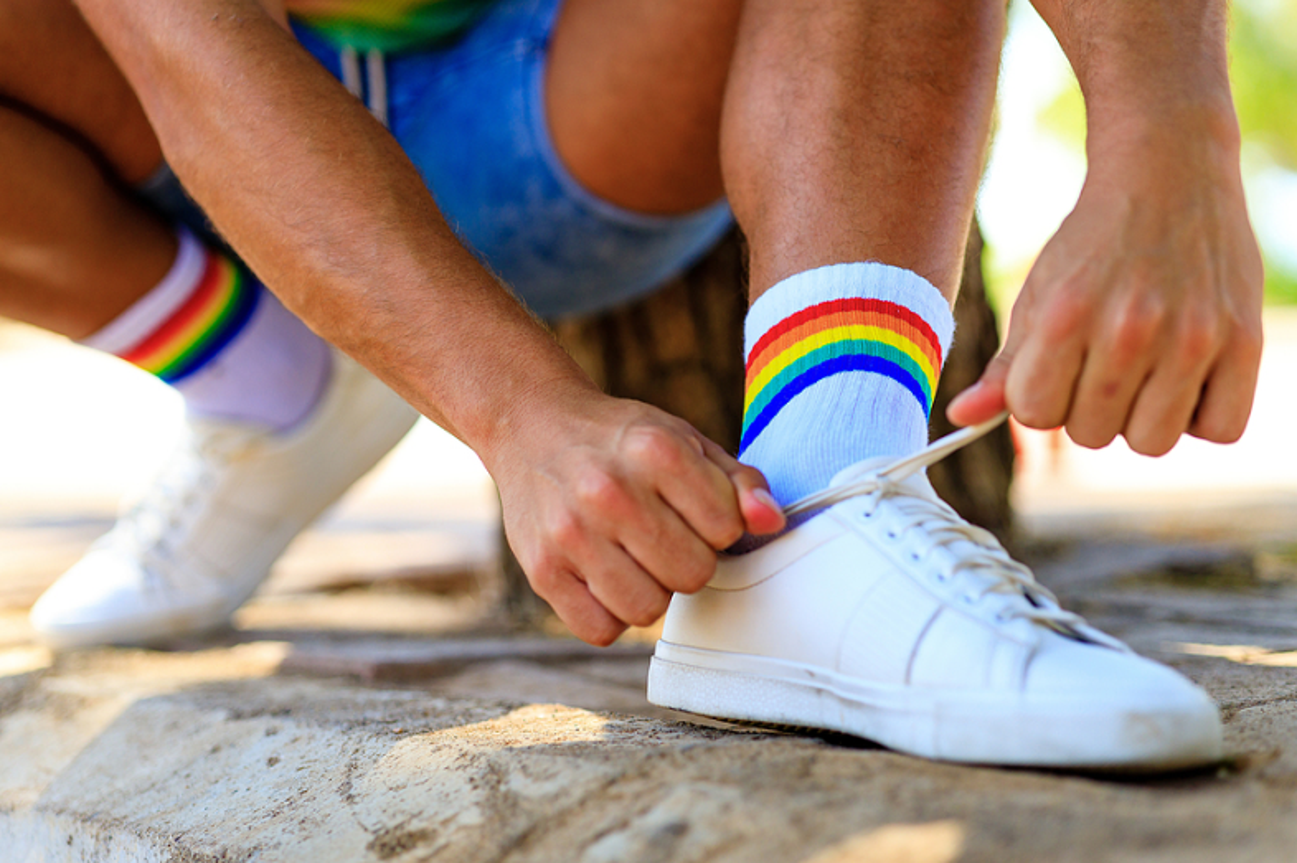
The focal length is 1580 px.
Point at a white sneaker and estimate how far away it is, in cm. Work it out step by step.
Pixel: (921, 639)
Endpoints: (674, 599), (1218, 718)
Apparent span = sqrt((1218 - 674)^2 + (718 - 599)^2) = 557 px
True span: about 27.8 cm
Depth = focal length * true span / apparent span = 1580 * 27.8 / 557 = 78.9 cm
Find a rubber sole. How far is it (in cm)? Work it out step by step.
Pixel: (936, 716)
Endpoints: (649, 677), (1218, 751)
Apparent span = sqrt((1218 - 649)^2 + (751 - 677)^2) = 574 px
True span: about 27.2 cm
Depth = focal length * true span / apparent span = 1580 * 27.2 / 574 = 74.9 cm
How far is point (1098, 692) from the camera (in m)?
0.717
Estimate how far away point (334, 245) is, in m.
0.885
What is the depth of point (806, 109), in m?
0.952
